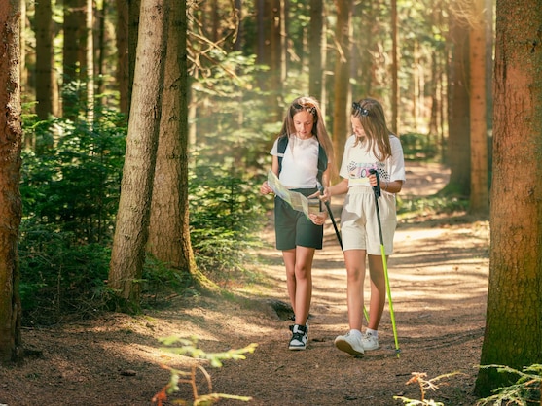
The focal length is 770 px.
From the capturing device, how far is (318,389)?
5.94m

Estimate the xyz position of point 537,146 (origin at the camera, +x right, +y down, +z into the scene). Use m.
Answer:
(1.70, -0.36, 4.93)

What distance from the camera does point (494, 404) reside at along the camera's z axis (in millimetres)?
4421

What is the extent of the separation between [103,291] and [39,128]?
12.2 ft

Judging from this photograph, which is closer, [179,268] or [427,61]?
[179,268]

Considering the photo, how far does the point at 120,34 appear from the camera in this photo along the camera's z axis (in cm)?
1742

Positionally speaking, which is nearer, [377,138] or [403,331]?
[377,138]

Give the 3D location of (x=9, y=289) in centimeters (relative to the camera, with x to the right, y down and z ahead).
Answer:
(-191, 64, 564)

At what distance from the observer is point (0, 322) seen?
5.58 meters

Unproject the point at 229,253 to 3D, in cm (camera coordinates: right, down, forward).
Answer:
(-59, 72, 1094)

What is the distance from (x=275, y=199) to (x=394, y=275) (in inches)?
246

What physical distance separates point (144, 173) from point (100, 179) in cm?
204

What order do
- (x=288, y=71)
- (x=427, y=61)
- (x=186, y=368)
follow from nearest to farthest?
(x=186, y=368) → (x=288, y=71) → (x=427, y=61)

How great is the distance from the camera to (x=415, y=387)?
5.73 meters

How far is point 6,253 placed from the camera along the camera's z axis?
5607 mm

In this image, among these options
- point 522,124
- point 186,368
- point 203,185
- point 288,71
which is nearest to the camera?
point 522,124

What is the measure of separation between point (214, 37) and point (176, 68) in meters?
20.6

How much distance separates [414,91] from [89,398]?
170 feet

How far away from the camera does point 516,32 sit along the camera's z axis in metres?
4.96

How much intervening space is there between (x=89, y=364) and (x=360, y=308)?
2.48 meters

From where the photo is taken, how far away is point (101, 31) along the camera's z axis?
21.1 m

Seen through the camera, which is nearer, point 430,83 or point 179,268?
point 179,268

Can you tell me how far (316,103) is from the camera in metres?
7.55
